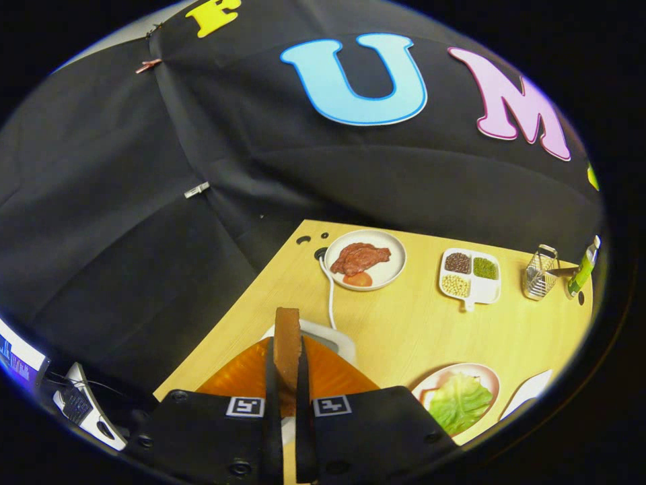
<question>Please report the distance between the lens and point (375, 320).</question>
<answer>The distance between the lens and point (375, 320) is 416 mm.</answer>
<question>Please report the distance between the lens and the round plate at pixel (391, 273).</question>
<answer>The distance between the lens and the round plate at pixel (391, 273) is 506 mm.</answer>
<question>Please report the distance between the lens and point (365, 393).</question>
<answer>The distance between the lens and point (365, 393) is 67 mm.</answer>
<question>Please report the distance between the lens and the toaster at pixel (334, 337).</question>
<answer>The distance between the lens and the toaster at pixel (334, 337) is 243 mm.</answer>
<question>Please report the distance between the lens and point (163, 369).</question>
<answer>The distance between the lens and point (163, 369) is 578 mm.</answer>
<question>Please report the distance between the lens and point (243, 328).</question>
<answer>The distance between the lens and point (243, 328) is 442 mm.</answer>
